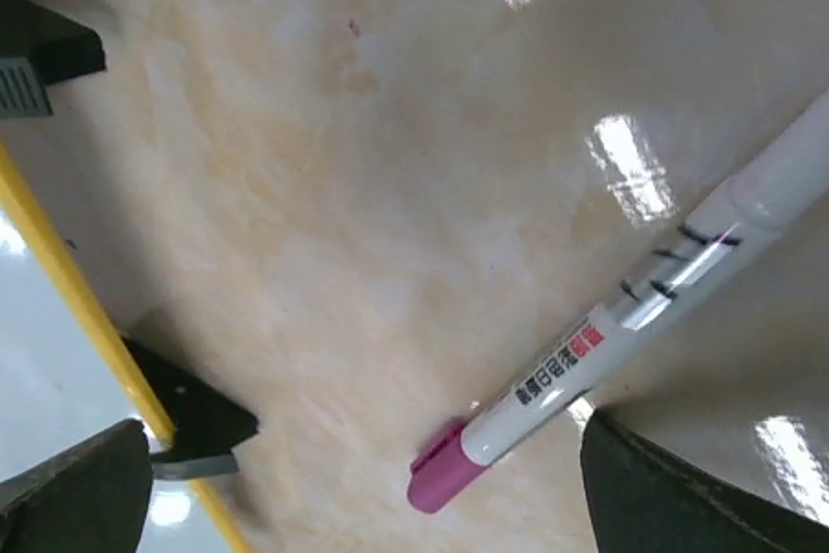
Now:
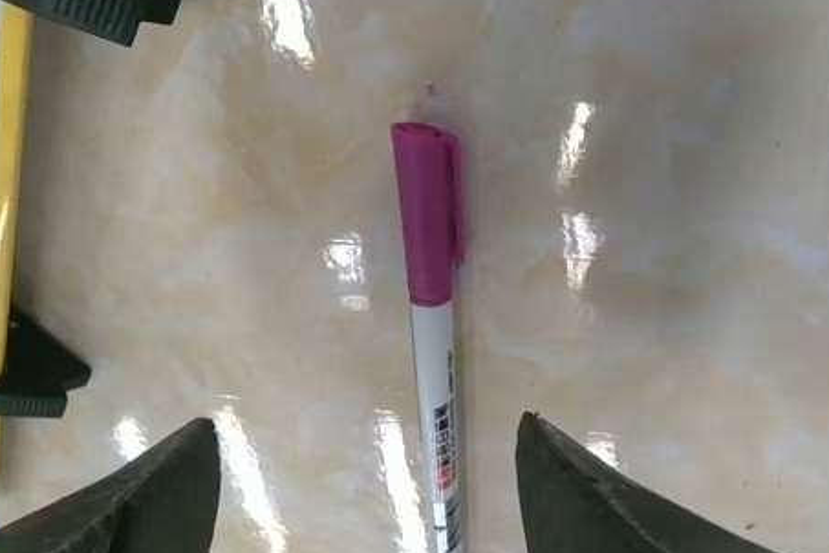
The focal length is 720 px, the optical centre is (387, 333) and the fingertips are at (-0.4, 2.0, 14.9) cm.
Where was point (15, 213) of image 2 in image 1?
[90, 295]
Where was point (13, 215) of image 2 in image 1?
[89, 297]
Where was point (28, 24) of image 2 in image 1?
out of view
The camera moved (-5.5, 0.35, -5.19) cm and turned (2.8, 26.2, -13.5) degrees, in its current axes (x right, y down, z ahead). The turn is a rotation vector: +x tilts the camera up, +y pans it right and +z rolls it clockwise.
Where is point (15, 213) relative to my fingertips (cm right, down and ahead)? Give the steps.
Same point in image 1: (90, 295)
Lens distortion: small
Corrected for the turn = (90, 295) rotated by (-2.8, -26.2, 13.5) degrees = (-399, 179)
Disparity in x = -399 - 15 = -414 px
Pixels from centre = -399 - 387 = -786 px
Depth = (focal length × move right - pixels from centre × move ahead) / disparity = (720 × (-5.5) - (-786) × (-5.19)) / (-414) = (-3960 - 4079.34) / (-414) = -8039.34 / (-414) = 19.4 cm
Right of the camera = (x - centre x) × depth / focal length = (15 - 387) × 19.4 / 720 = -10.0 cm
Down from the camera = (y - centre y) × depth / focal length = (213 - 333) × 19.4 / 720 = -3.2 cm
Offset = (right, down, depth) - fingertips = (-10.0, -3.2, 19.4) - (-0.4, 2.0, 14.9) = (-9.6, -5.2, 4.5) cm
Between the fingers? no
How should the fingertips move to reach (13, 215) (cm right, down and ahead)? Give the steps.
Same point in image 1: (89, 297)
Lens distortion: small
Corrected for the turn = (89, 297) rotated by (-2.8, -26.2, 13.5) degrees = (-402, 181)
Disparity in x = -402 - 13 = -415 px
Pixels from centre = -402 - 387 = -789 px
Depth = (focal length × move right - pixels from centre × move ahead) / disparity = (720 × (-5.5) - (-789) × (-5.19)) / (-415) = (-3960 - 4094.91) / (-415) = -8054.91 / (-415) = 19.4 cm
Right of the camera = (x - centre x) × depth / focal length = (13 - 387) × 19.4 / 720 = -10.1 cm
Down from the camera = (y - centre y) × depth / focal length = (215 - 333) × 19.4 / 720 = -3.2 cm
Offset = (right, down, depth) - fingertips = (-10.1, -3.2, 19.4) - (-0.4, 2.0, 14.9) = (-9.7, -5.2, 4.5) cm
Between the fingers? no
